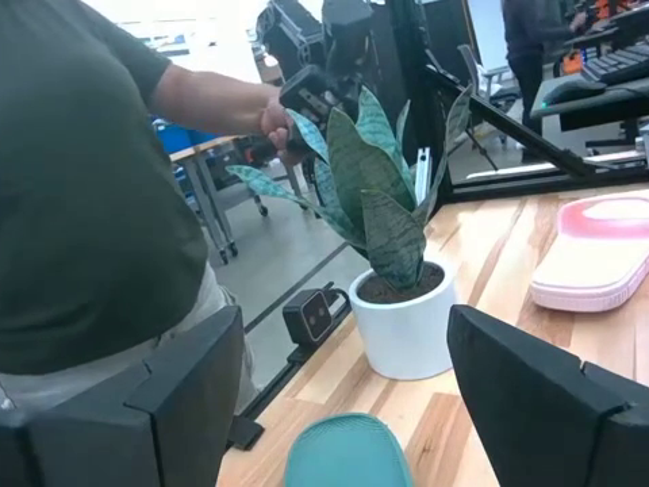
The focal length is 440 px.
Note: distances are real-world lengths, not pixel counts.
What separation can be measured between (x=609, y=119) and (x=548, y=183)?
0.398 m

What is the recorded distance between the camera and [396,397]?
0.371m

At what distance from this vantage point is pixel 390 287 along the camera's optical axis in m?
0.401

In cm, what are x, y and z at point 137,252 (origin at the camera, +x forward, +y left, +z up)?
(48.2, 21.0, -1.0)

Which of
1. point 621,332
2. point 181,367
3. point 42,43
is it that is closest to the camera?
point 181,367

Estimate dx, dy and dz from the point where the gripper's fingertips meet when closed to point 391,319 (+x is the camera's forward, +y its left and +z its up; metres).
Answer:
(0.255, -0.049, -0.044)

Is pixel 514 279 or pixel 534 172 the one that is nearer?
pixel 514 279

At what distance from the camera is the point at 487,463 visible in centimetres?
28.8

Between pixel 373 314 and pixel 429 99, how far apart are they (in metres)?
0.498

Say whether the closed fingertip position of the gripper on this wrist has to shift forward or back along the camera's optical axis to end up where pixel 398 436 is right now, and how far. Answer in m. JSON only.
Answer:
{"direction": "forward", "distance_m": 0.220}

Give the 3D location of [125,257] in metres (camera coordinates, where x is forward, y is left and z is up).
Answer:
(0.473, 0.220, -0.016)

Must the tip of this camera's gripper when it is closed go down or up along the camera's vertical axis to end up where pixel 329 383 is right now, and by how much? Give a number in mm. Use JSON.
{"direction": "down", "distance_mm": 112}

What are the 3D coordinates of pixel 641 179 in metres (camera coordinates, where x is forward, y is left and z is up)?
(0.640, -0.451, 0.091)

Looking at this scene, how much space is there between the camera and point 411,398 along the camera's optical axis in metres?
0.364

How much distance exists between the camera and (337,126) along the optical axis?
10.85 inches

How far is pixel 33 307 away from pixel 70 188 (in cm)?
12.6

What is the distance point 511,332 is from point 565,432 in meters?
0.025

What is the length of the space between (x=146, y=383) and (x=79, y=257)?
438mm

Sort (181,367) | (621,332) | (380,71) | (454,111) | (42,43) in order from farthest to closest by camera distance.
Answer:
1. (380,71)
2. (42,43)
3. (621,332)
4. (454,111)
5. (181,367)

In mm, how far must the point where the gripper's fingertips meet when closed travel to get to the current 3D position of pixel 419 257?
279

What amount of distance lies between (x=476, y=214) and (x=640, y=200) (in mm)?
220

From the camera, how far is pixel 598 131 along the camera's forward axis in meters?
0.994

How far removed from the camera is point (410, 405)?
1.168ft

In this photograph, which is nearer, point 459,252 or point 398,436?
point 398,436

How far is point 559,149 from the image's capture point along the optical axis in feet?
2.251

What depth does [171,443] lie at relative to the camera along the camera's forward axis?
62 millimetres

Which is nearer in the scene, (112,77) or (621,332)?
(621,332)
